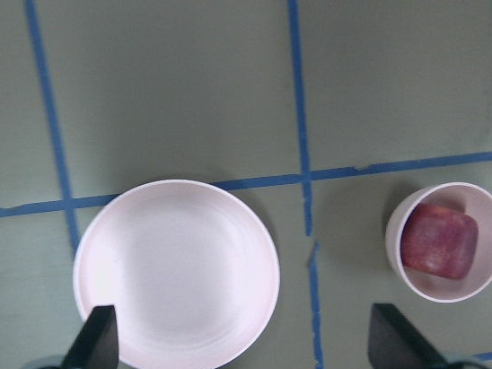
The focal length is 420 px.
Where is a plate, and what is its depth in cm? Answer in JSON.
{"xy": [178, 253], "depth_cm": 42.6}
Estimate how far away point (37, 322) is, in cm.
42.3
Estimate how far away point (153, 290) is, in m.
0.428
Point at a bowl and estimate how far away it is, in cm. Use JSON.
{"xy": [467, 197], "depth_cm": 42.9}
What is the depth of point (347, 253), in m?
0.456
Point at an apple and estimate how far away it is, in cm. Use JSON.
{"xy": [439, 240], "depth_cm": 40.5}
